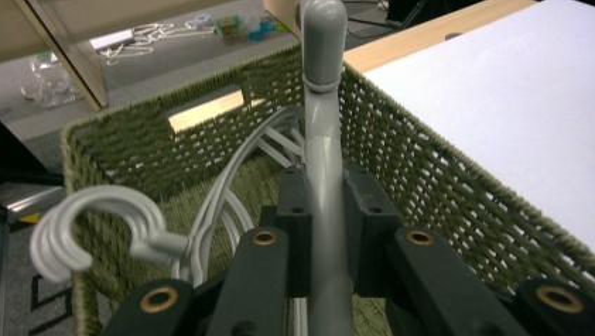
(1) Depth estimate for the spot at pixel column 120, row 84, please. In m, please.
Solution: It's 1.67 m away.
(2) The spot at pixel column 194, row 13 is how far from the camera (m)?
Solution: 2.12 m.
(3) which of the spot at pixel column 208, row 37 and the spot at pixel column 52, row 91 does the camera see from farther away
Solution: Looks like the spot at pixel column 208, row 37.
(4) Which has the lower depth value, the spot at pixel column 256, row 189 or the spot at pixel column 458, row 318?
Solution: Pretty sure it's the spot at pixel column 458, row 318.
(5) How far is the spot at pixel column 122, row 144 from where the picture was taken (m)?
Solution: Somewhere near 0.28 m.
(6) How far is the spot at pixel column 52, row 91 located from the spot at pixel column 194, row 13 (m)?
Solution: About 1.01 m.
(7) how far is it the spot at pixel column 458, row 318 to the spot at pixel column 122, row 144
In m, please.
Solution: Around 0.30 m.
